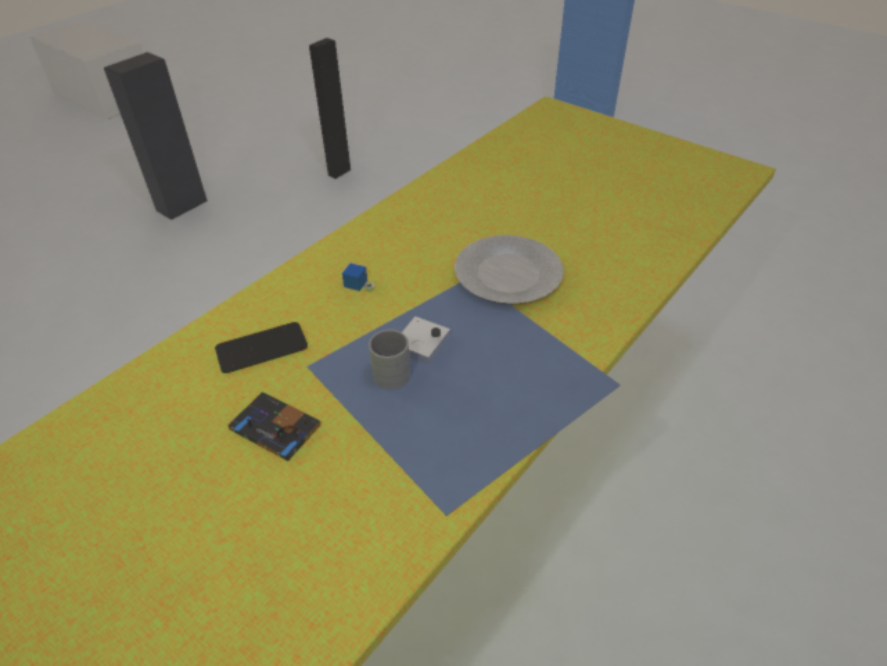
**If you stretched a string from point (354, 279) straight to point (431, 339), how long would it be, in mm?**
204

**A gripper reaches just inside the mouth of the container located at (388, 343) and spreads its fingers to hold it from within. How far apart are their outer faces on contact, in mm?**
55

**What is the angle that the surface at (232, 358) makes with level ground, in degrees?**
0

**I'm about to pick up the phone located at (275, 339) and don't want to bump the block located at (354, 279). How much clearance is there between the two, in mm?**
120

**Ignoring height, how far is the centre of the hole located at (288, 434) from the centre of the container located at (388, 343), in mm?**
186

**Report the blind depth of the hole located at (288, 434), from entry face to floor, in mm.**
8

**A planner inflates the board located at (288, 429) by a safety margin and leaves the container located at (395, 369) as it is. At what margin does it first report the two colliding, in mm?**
108

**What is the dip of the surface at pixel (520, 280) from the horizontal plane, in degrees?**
0

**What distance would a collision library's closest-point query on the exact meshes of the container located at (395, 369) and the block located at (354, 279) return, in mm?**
192

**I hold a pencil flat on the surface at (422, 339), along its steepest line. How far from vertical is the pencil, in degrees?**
85

